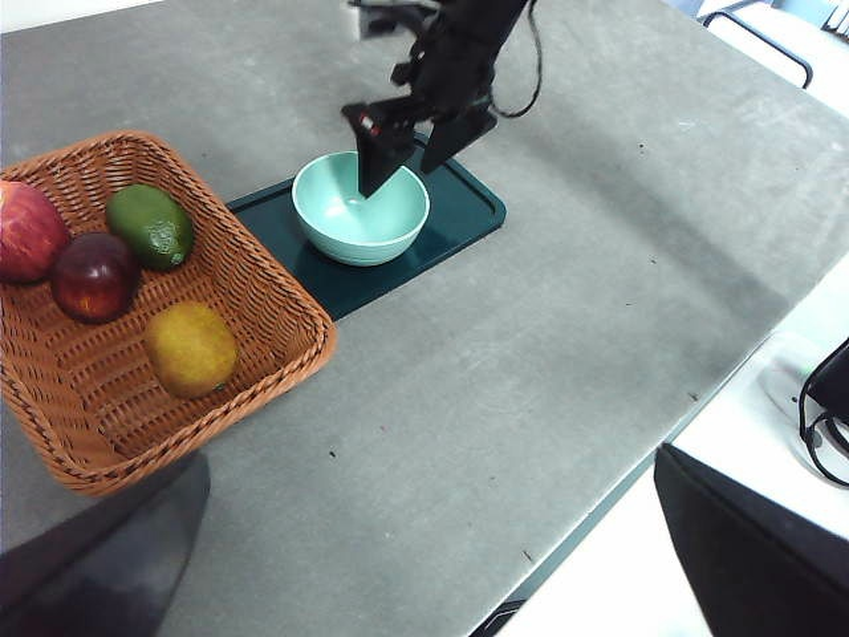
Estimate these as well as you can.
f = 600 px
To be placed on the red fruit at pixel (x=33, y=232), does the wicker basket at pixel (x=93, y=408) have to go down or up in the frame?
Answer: up
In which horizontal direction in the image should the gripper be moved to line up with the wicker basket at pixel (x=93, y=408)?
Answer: left
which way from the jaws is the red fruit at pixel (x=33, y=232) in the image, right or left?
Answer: left
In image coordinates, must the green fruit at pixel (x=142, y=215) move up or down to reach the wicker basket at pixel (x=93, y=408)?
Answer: down
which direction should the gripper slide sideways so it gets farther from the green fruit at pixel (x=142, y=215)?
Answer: right
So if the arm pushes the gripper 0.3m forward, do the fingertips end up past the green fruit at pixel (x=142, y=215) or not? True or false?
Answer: false
